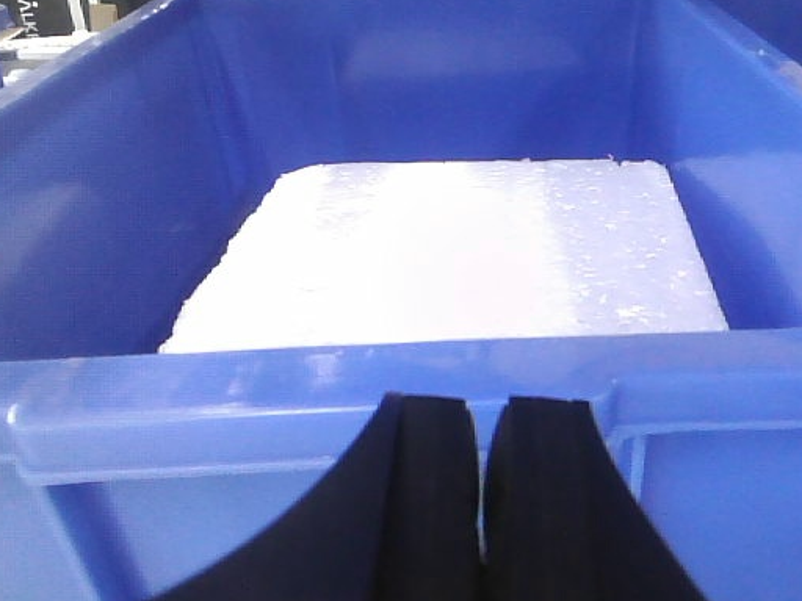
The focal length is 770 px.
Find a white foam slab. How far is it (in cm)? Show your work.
Location: (450, 252)
Edge pixels: (219, 260), (695, 240)
Span in the image = √((695 − 219)² + (260 − 240)²) = 476 px
True span ≈ 24.2 cm
Distance from the camera = focal length × true span ÷ span in the image = 770 × 24.2 ÷ 476 = 39.1 cm
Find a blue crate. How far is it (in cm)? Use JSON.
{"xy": [450, 80], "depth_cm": 58.8}
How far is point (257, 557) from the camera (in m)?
0.08
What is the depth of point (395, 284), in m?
0.37
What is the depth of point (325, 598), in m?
0.07
